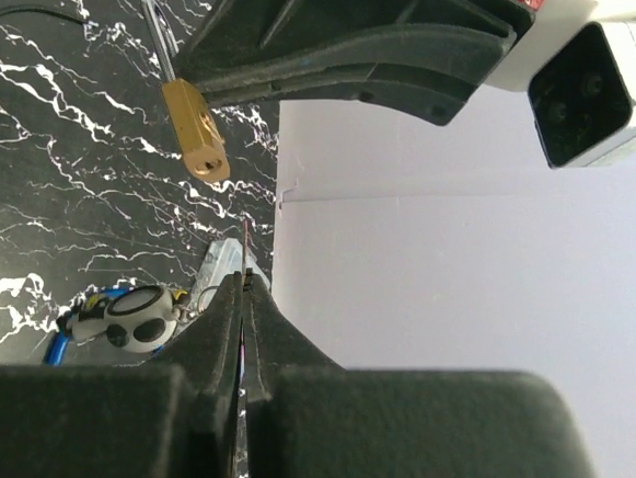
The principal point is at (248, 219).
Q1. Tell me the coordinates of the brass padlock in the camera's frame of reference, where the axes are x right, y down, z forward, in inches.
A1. (-0.6, -1.0, 5.7)

